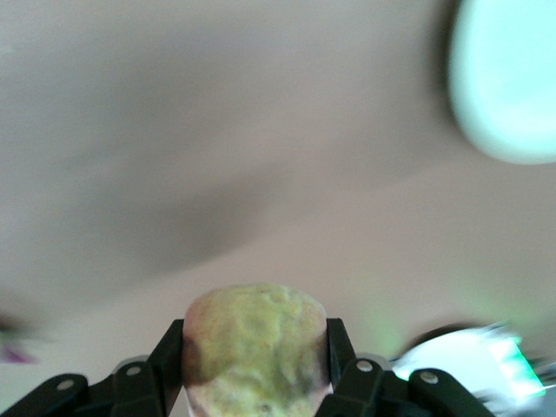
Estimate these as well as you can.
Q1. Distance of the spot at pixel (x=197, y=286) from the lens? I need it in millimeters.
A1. approximately 364 millimeters

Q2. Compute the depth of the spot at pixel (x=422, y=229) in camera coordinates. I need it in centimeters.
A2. approximately 35.2 centimeters

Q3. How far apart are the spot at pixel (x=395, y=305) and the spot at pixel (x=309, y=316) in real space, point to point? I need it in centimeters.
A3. approximately 31.7 centimeters

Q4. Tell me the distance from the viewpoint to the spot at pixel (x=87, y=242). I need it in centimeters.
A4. approximately 31.1 centimeters

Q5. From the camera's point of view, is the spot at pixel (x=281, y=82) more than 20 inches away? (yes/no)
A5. no

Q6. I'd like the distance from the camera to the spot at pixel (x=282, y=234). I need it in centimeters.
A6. approximately 33.3 centimeters

